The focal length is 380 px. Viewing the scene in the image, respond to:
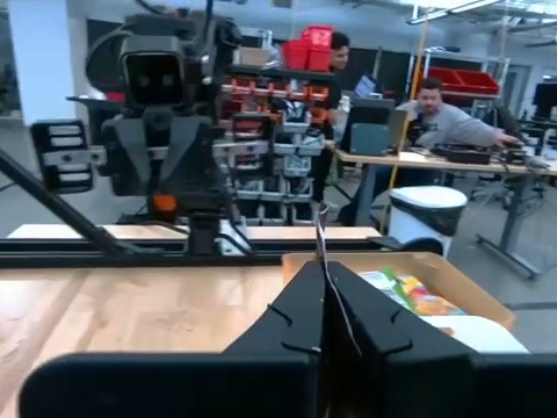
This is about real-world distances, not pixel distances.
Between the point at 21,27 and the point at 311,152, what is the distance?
3.776 meters

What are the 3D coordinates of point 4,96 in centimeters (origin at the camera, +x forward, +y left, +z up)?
(419.3, 305.6, 124.7)

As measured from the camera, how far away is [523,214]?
2.786 m

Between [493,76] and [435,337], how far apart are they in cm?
569.4

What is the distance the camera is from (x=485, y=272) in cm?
259.2

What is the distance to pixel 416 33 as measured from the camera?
4.529 m

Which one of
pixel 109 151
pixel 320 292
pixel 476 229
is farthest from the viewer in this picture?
pixel 476 229

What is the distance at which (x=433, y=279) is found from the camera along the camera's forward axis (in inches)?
22.79

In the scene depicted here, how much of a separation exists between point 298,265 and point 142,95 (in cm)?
33.5

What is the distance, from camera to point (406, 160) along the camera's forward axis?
2193mm

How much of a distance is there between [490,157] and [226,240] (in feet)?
7.270

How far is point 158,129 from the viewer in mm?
292

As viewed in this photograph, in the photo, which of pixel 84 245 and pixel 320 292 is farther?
pixel 84 245

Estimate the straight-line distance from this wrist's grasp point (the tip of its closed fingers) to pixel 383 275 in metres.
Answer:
0.416

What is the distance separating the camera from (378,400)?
61 mm

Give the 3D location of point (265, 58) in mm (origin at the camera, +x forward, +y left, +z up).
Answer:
(2083, 74, 835)

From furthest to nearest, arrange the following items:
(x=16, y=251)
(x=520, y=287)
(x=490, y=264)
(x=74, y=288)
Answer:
(x=490, y=264)
(x=520, y=287)
(x=16, y=251)
(x=74, y=288)

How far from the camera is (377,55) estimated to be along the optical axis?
4384 millimetres

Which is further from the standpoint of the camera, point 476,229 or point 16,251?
point 476,229

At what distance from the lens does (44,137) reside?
11.02 inches

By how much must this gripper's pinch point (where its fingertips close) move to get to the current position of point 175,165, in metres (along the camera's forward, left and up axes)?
(0.146, 0.082, 0.048)

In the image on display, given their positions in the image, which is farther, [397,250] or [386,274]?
[397,250]

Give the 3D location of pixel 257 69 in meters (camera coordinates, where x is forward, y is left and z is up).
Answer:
(2.037, 0.116, 0.759)

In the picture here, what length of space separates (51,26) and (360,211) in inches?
151.13

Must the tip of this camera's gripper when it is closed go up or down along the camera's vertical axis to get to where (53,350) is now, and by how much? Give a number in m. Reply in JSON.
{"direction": "down", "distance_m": 0.141}

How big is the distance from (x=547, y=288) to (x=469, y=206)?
5.693 feet

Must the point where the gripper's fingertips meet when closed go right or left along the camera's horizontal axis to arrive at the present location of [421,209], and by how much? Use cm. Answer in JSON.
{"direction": "right", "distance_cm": 77.3}
